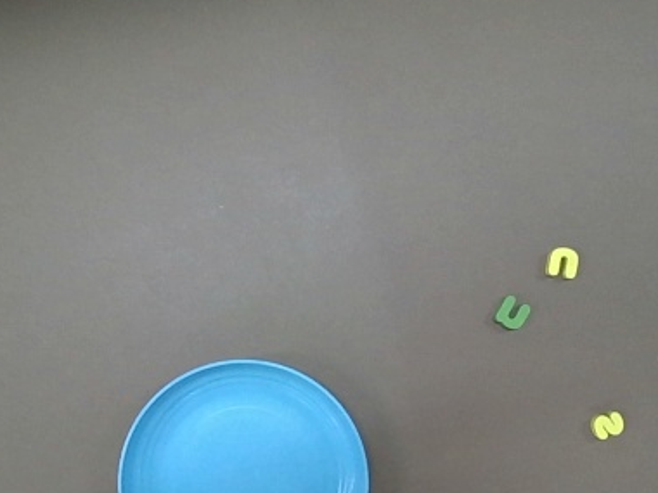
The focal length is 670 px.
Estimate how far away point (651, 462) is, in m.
0.561
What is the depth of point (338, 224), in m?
0.549
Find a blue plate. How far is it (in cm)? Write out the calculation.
Pixel: (243, 471)
Edge pixels: (120, 483), (367, 483)
Size in the image = 367 - 120 = 247 px
Physical size ≈ 19.7 cm
Distance = focal length · physical size / size in the image = 670 · 19.7 / 247 = 53.4 cm
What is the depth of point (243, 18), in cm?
54.1
